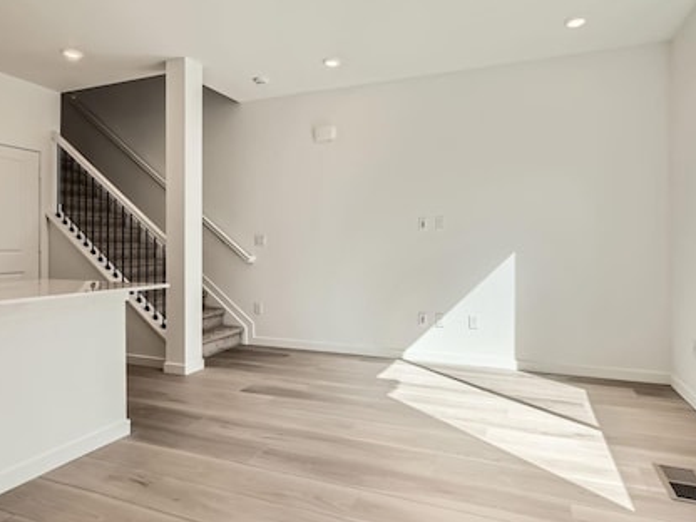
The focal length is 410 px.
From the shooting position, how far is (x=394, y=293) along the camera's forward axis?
4.21 metres

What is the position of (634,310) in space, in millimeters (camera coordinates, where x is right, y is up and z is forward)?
(2407, -404, 3404)

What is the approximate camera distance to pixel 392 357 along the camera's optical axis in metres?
4.24

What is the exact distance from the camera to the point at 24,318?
2.12 m

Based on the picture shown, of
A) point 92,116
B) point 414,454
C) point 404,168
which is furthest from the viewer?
point 92,116

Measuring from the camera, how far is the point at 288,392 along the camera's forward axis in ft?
10.8

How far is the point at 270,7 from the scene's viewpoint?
2756 millimetres

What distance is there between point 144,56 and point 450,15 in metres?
2.59

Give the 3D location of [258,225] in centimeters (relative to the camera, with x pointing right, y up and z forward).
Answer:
(-101, 43, 477)

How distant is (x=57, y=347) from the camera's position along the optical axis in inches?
89.3

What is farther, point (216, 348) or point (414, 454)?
point (216, 348)

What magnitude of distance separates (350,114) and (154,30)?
6.26 ft

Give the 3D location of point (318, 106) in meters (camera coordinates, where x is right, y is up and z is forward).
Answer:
(-0.31, 1.68, 4.40)

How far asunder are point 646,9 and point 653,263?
1924 millimetres

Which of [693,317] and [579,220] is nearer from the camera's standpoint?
[693,317]

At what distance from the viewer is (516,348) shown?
12.4 ft

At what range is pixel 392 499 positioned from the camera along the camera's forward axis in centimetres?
191

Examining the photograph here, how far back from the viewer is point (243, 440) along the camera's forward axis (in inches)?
98.3

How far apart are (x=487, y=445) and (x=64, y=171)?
5422 millimetres

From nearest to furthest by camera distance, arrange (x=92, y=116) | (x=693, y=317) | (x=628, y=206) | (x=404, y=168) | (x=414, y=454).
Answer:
1. (x=414, y=454)
2. (x=693, y=317)
3. (x=628, y=206)
4. (x=404, y=168)
5. (x=92, y=116)

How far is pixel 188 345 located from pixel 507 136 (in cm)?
345

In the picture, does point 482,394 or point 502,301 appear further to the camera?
point 502,301

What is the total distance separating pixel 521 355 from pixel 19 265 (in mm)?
5034
